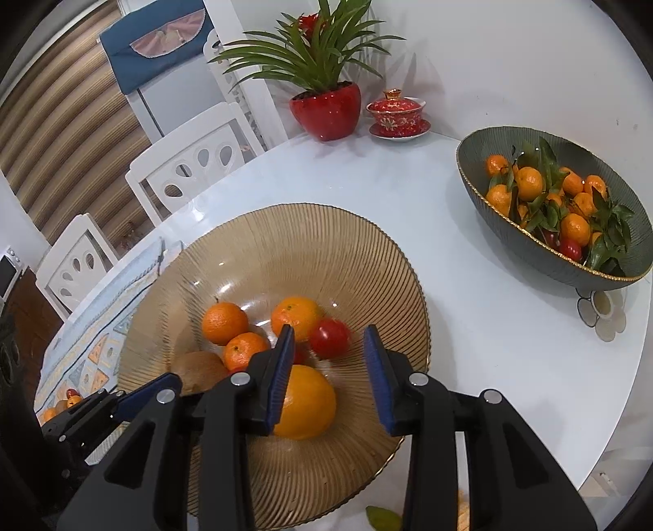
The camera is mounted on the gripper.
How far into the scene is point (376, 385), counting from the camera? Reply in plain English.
The camera sees point (376, 385) at a depth of 0.086 m.

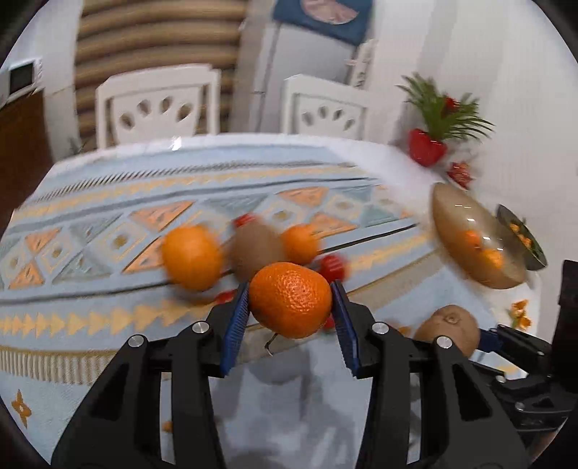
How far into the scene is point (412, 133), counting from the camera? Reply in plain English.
The camera sees point (412, 133) at a depth of 0.661 m.

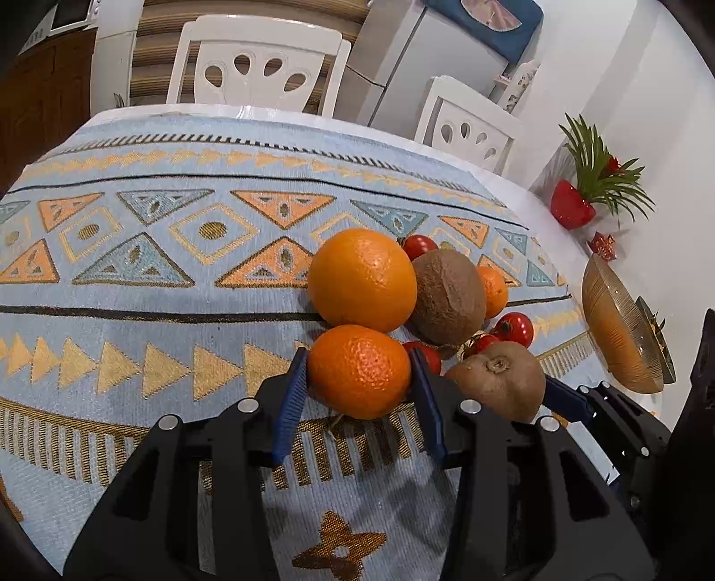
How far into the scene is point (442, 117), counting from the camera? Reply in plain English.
The camera sees point (442, 117) at a depth of 0.558 m.

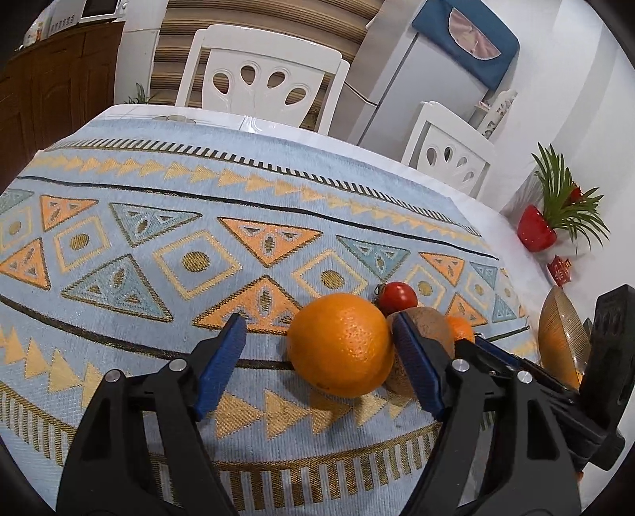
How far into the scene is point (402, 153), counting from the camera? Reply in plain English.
The camera sees point (402, 153) at a depth of 0.558 m.

